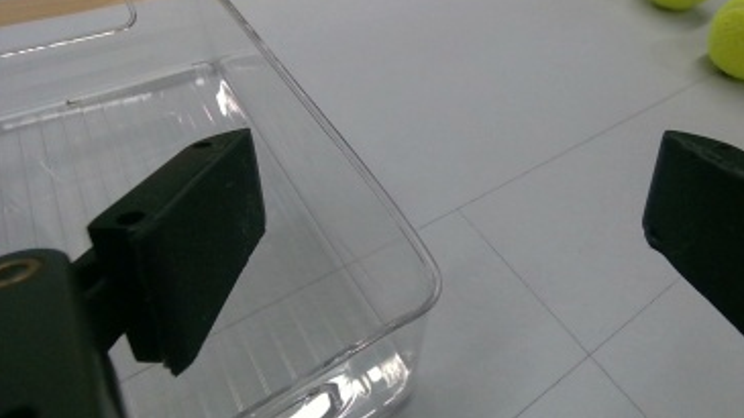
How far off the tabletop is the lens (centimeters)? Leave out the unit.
17.6

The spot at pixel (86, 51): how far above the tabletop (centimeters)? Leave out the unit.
1.7

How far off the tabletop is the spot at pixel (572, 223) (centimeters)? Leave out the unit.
0.0

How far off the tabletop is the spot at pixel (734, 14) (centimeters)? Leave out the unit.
4.5

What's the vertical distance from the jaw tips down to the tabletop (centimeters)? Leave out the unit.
9.9

